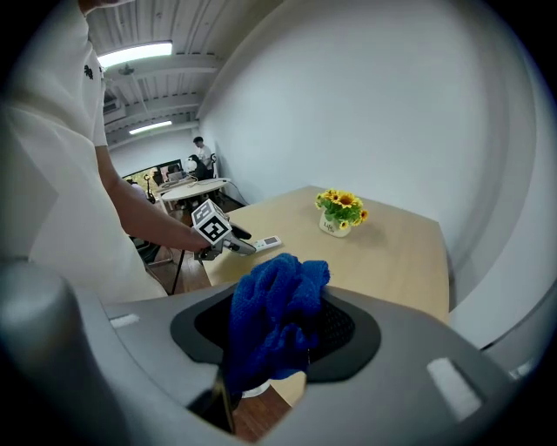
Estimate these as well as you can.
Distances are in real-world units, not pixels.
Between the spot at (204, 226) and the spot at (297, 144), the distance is 1.064 meters.
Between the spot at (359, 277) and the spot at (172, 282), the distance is 1.629 meters.
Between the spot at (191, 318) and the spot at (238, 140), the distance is 2.224 meters.
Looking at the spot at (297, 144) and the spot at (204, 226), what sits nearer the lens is the spot at (204, 226).
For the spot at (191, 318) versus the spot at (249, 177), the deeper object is the spot at (249, 177).
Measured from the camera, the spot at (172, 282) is 1.095 meters away.
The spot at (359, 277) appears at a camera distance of 0.311 meters.
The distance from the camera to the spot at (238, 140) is 1.779 meters.
